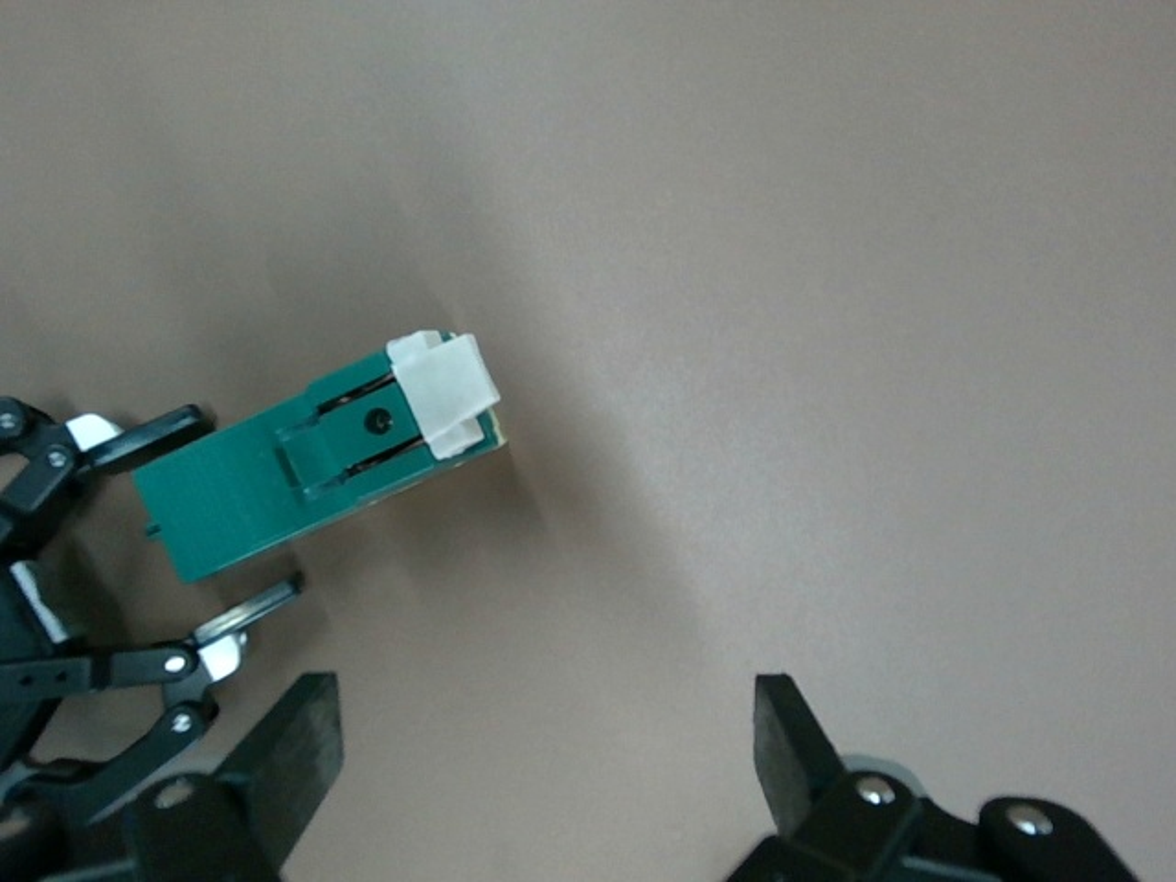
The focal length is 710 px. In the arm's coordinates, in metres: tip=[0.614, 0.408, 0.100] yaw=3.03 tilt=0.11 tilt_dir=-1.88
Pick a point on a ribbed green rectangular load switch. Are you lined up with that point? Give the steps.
Ribbed green rectangular load switch: pixel (397, 418)
Going straight down, the gripper lands at: (555, 596)
Gap right in the picture ≈ -0.048 m
Gap up in the picture ≈ 0.068 m
Picture right, in the arm's axes = (cos(yaw), sin(yaw)) = (cos(3.03), sin(3.03)) = (-0.994, 0.111)
Picture up, in the arm's axes = (-sin(yaw), cos(yaw)) = (-0.111, -0.994)
Move = gap right × picture right + gap up × picture up = -0.048 × (-0.994, 0.111) + 0.068 × (-0.111, -0.994) = (0.040, -0.073) m
Goal = tip + move = (0.614, 0.408) + (0.040, -0.073) = (0.654, 0.335) m
Length of the move = √(0.040² + (-0.073)²) = 0.083 m
Lined up (within 0.02 m)? 0.083 ≥ 0.02, so no
